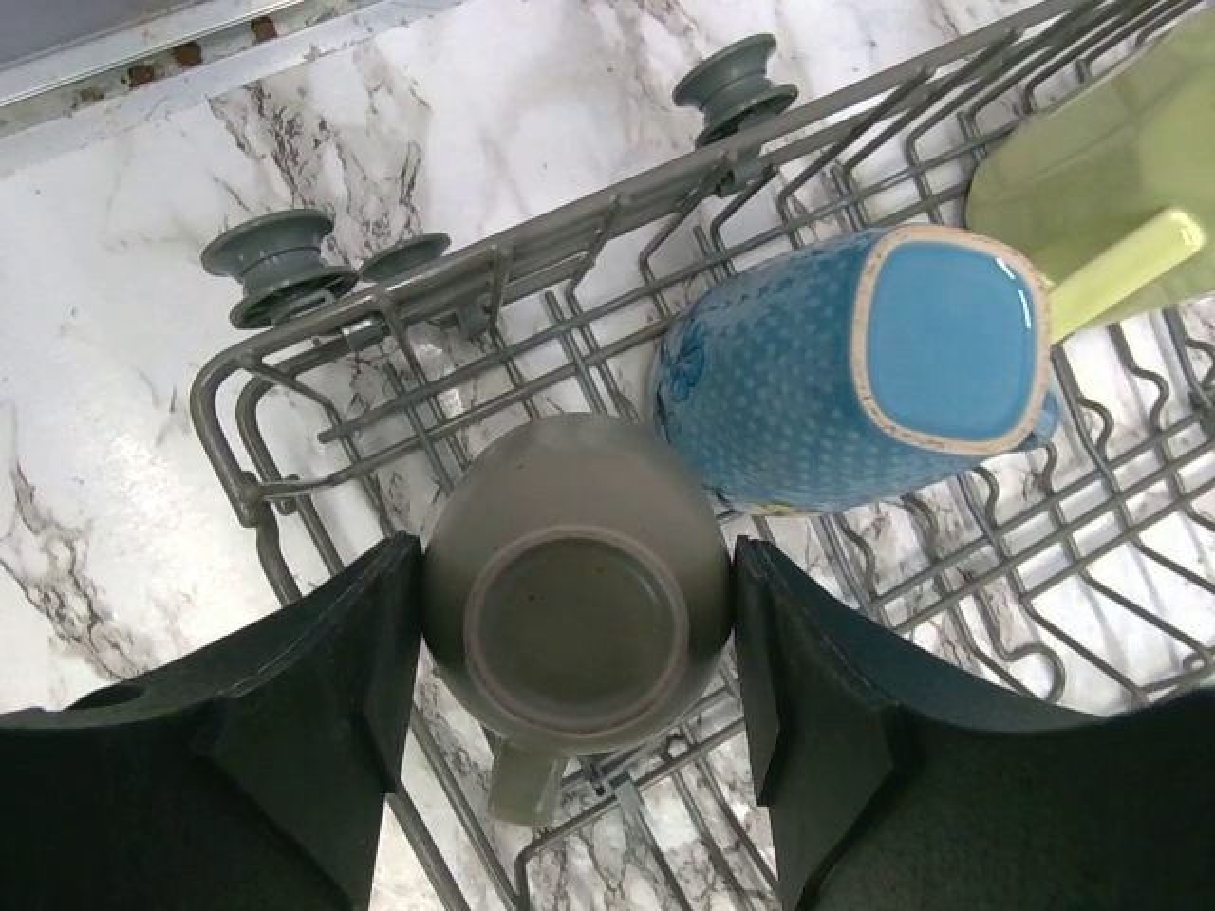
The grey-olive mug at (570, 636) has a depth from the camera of 12.7 cm.
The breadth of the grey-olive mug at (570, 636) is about 5.7 cm.
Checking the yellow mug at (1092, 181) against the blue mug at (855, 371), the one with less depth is the blue mug.
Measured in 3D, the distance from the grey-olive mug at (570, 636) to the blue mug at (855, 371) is 8.2 cm.
